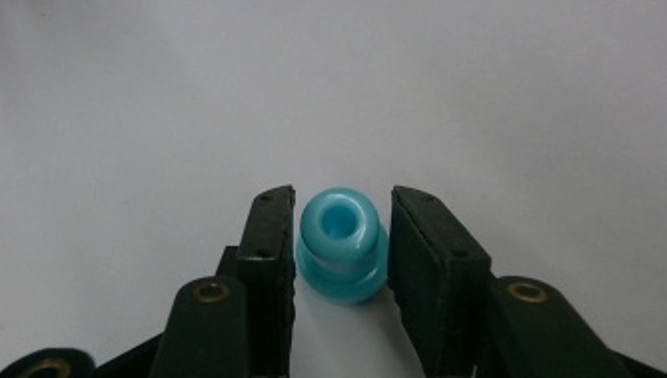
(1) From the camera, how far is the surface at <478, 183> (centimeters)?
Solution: 13.5 centimetres.
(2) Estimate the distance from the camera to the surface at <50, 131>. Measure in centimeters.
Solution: 15.4 centimetres, roughly.
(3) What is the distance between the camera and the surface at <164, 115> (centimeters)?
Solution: It's roughly 15.3 centimetres from the lens.
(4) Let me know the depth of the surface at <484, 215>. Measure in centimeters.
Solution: 13.1 centimetres or so.
